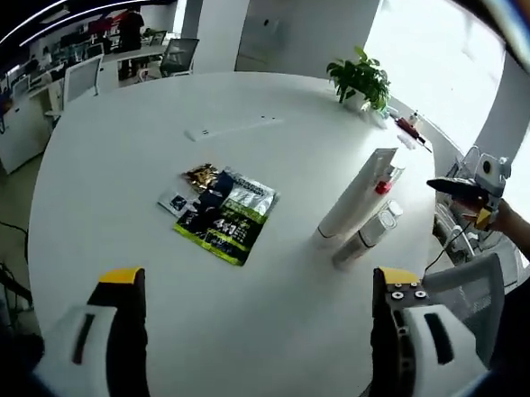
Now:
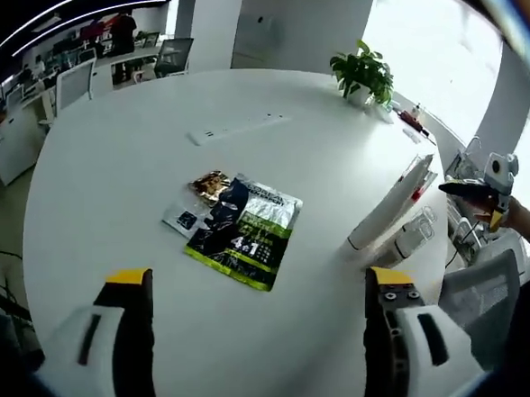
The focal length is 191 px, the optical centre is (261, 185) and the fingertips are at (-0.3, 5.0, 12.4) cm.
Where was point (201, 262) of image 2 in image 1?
[186, 238]
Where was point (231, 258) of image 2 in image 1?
[212, 236]
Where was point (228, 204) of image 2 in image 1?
[214, 192]
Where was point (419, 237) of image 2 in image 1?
[381, 227]
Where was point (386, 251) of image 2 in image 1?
[351, 240]
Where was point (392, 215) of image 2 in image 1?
[355, 206]
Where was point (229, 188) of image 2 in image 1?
[217, 179]
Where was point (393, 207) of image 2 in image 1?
[353, 197]
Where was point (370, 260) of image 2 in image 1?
[339, 248]
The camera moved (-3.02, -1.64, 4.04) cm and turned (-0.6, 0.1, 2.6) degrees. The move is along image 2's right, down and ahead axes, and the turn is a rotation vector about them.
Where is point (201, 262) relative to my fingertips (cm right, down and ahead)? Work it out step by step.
Same point in image 1: (186, 238)
Lens distortion: too large to triangulate
Depth ≈ 21.0 cm
Right of the camera ≈ -7.3 cm
Down from the camera ≈ 9.3 cm
Offset = (right, down, depth) - fingertips = (-7.3, 9.3, 21.0) - (-0.3, 5.0, 12.4) = (-7.0, 4.3, 8.6) cm
If I closed now, would that point be between the fingertips? no
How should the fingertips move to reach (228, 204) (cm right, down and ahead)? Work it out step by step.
Same point in image 1: (214, 192)
Lens distortion: too large to triangulate
Depth ≈ 27.7 cm
Right of the camera = (x - centre x) × depth / focal length = (228 - 261) × 27.7 / 191 = -4.8 cm
Down from the camera = (y - centre y) × depth / focal length = (204 - 185) × 27.7 / 191 = 2.8 cm
Offset = (right, down, depth) - fingertips = (-4.8, 2.8, 27.7) - (-0.3, 5.0, 12.4) = (-4.5, -2.2, 15.3) cm
If I closed now, would that point be between the fingertips? no
